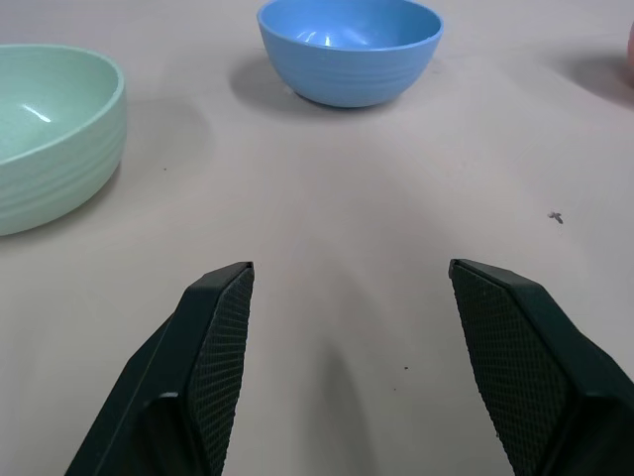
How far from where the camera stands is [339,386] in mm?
147

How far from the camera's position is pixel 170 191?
0.23 metres

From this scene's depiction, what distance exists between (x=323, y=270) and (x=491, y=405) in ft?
0.37

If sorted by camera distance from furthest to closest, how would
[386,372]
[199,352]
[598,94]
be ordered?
[598,94], [386,372], [199,352]

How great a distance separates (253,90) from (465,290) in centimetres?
27.6

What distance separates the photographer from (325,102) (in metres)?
0.29

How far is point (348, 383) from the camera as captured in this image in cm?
14.8

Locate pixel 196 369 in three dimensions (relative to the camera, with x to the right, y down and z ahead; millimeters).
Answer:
(-19, 21, 62)

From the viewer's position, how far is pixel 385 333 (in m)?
0.16

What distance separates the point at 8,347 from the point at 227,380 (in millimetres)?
138

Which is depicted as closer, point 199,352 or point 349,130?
point 199,352

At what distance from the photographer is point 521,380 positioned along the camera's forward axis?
0.07 metres

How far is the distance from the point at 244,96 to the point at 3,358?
0.773 ft

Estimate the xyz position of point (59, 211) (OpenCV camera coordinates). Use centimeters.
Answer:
(-13.1, -1.4, 19.8)

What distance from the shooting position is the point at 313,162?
0.820 feet

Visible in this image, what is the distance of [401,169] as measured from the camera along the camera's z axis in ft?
0.80

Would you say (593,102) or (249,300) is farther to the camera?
(593,102)

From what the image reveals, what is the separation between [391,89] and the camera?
0.28 meters

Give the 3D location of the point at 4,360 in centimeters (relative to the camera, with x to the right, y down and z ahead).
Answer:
(-12.5, 4.9, 15.4)

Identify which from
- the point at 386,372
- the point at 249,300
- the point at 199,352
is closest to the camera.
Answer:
the point at 199,352

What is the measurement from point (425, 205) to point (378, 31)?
0.20 metres

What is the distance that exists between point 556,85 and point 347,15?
0.636ft

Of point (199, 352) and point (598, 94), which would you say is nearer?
point (199, 352)
